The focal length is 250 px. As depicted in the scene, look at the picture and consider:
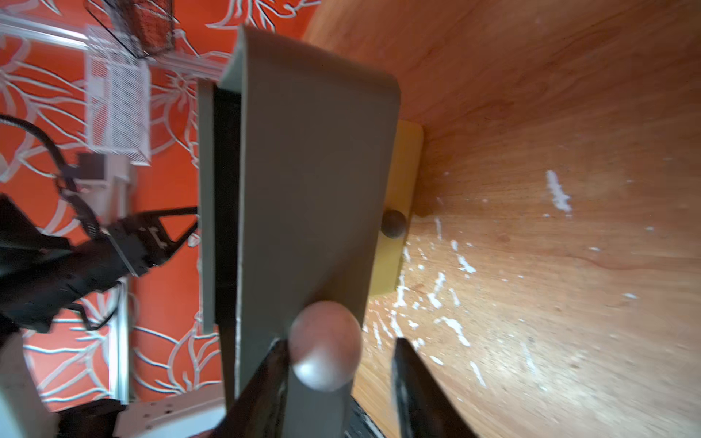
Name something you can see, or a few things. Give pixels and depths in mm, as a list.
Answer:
- round knob [325, 356]: 83 mm

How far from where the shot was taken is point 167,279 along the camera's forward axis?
26.61 inches

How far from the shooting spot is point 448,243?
0.246 m

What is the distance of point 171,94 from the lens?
709 millimetres

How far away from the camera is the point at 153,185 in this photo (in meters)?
0.679

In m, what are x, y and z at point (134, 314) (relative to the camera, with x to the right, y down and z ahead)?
(-0.545, 0.243, 0.638)

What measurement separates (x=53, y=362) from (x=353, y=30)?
917 millimetres

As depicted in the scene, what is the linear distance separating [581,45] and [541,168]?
0.237ft

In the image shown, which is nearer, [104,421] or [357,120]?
[357,120]

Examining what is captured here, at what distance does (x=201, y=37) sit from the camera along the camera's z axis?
64.5cm

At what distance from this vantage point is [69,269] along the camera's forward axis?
0.284m

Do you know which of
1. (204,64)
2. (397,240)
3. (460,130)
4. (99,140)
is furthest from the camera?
(204,64)

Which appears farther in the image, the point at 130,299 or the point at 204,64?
the point at 204,64

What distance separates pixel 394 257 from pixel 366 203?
21.2cm

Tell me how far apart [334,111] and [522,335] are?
211 mm

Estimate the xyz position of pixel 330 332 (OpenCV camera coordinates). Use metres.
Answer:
(-0.004, 0.039, 0.086)

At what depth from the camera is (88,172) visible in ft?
0.953

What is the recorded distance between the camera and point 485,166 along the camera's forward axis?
0.211 meters
